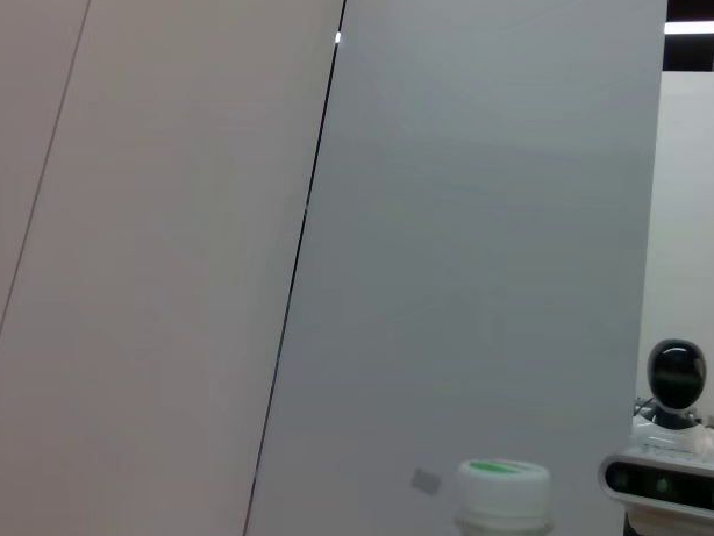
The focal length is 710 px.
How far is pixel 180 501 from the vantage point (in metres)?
0.682

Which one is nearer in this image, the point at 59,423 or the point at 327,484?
the point at 59,423

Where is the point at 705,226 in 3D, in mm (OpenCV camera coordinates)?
(1280, -154, 2645)

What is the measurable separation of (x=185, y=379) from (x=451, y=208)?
35.9cm

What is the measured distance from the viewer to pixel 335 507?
2.553 feet

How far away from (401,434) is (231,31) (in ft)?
1.490

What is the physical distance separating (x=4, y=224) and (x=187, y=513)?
355 mm

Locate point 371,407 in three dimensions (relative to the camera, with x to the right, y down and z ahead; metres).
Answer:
(0.016, 0.157, 0.794)

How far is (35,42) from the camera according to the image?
1.567 feet

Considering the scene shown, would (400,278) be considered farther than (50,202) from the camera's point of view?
Yes

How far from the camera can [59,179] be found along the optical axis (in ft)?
1.671

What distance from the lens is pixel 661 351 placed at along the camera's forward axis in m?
2.096

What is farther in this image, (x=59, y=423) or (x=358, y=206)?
(x=358, y=206)

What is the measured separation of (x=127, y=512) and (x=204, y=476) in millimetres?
111

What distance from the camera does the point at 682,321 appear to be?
254.4 cm

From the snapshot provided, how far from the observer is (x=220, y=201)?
0.695 m

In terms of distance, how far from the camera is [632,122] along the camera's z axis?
796mm

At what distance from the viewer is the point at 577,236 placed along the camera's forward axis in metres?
0.783

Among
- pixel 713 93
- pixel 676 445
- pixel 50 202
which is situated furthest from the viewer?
pixel 713 93

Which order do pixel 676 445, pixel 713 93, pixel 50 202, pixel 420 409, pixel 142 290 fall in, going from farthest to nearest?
1. pixel 713 93
2. pixel 676 445
3. pixel 420 409
4. pixel 142 290
5. pixel 50 202

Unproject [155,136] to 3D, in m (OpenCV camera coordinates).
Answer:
(-0.170, -0.111, 0.599)

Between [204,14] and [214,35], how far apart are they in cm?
2.3

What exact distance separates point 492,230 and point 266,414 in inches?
13.17
